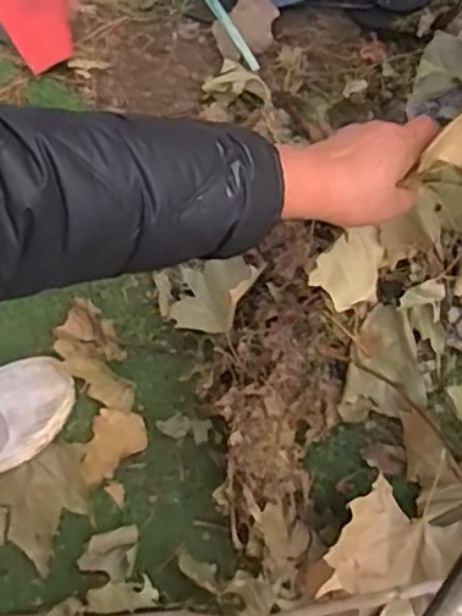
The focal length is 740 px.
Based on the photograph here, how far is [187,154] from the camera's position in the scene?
1.406ft

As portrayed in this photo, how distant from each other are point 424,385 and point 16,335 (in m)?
0.46

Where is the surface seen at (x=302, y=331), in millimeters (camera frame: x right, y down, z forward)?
(75, 24, 755)

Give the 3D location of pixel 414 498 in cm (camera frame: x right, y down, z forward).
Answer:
(18.7, 19.1, 73.2)

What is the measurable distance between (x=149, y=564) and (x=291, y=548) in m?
0.15

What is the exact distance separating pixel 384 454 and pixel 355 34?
1.673 feet

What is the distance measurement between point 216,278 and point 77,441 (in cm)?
23.3

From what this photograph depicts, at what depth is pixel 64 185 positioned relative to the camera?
393 mm

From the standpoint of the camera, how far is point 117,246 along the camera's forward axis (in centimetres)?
42.7

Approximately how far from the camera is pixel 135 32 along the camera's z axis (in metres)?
0.92

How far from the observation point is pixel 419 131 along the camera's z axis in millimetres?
545

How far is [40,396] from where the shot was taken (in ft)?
2.68

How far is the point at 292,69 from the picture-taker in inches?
34.81

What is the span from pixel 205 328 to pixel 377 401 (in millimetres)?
197

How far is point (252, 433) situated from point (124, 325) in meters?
0.21

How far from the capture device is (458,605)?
0.34 m

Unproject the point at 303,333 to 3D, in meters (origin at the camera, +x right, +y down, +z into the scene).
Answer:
(0.077, 0.025, 0.755)

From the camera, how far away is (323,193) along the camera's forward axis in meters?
0.49
